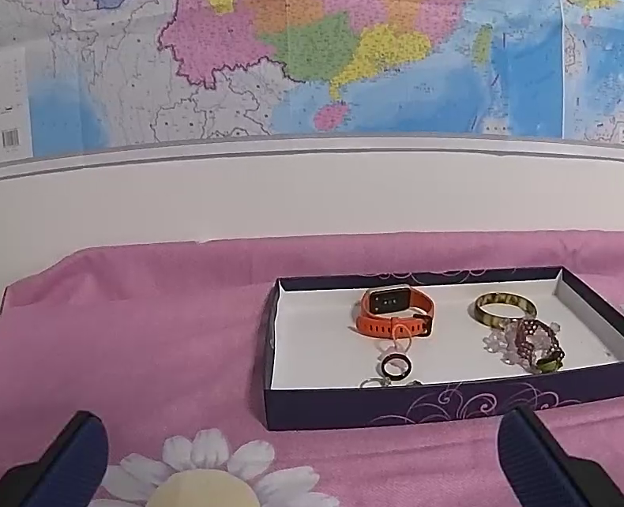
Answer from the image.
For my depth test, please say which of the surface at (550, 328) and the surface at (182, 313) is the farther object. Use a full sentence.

Between the surface at (182, 313) and the surface at (550, 328), the one that lies farther from the camera is the surface at (182, 313).

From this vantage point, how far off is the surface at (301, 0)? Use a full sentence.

The z-distance from the camera to the surface at (301, 0) is 18.4 inches.

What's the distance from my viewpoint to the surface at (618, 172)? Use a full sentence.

The surface at (618, 172) appears at a camera distance of 20.8 inches.

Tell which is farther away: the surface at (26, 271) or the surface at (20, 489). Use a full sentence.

Between the surface at (26, 271) and the surface at (20, 489), the object deeper in the scene is the surface at (26, 271).

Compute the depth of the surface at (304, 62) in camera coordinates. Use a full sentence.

The surface at (304, 62) appears at a camera distance of 19.3 inches.

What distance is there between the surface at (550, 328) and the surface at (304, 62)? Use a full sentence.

The surface at (550, 328) and the surface at (304, 62) are 14.1 inches apart.

